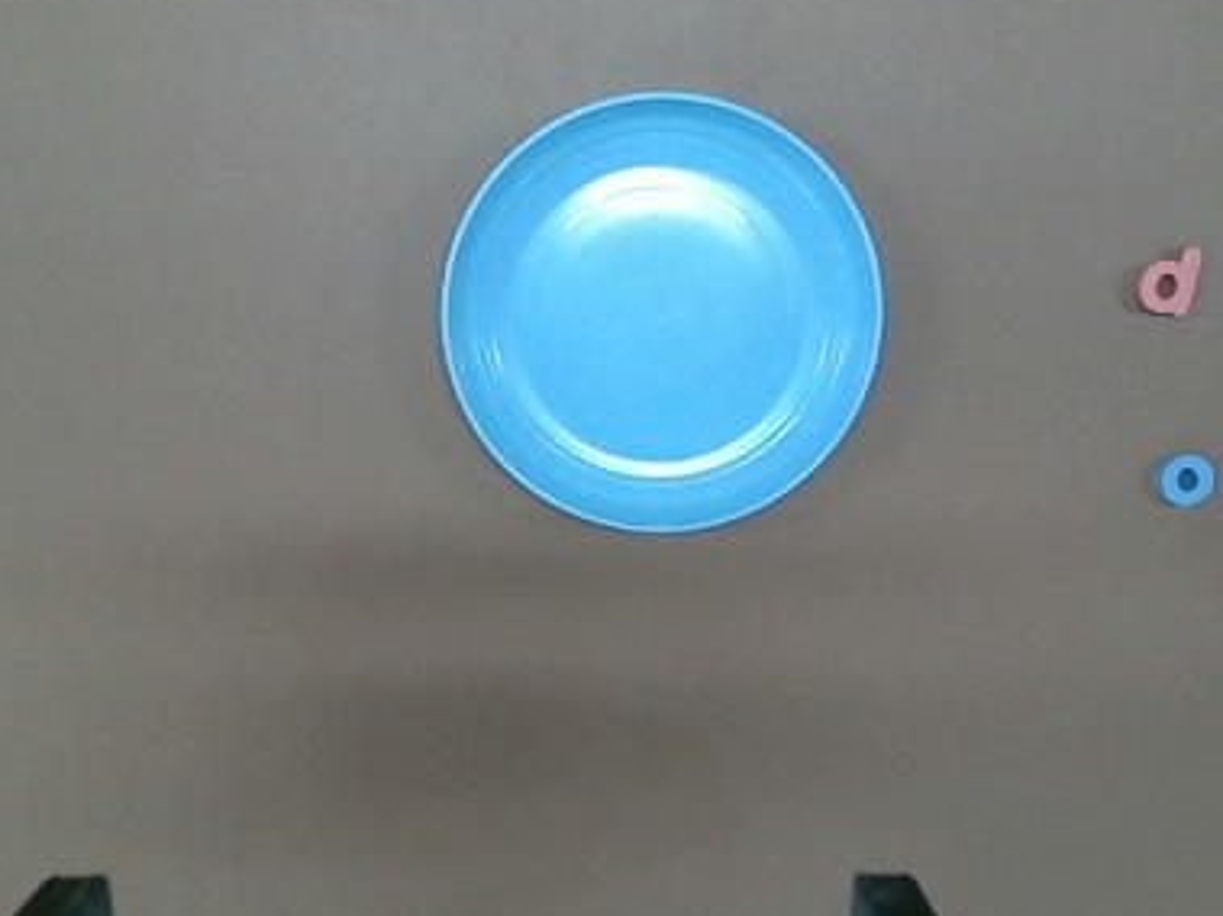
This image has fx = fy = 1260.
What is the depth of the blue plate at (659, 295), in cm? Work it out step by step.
Physical size ≈ 19.7 cm
Opposite edges: (443, 312), (882, 312)
Size in pixels = 882 - 443 = 439 px
Depth = focal length × physical size / size in pixels = 1260 × 19.7 / 439 = 56.5 cm
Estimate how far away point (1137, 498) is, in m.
0.60
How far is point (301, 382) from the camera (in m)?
0.59
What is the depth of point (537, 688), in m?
0.61
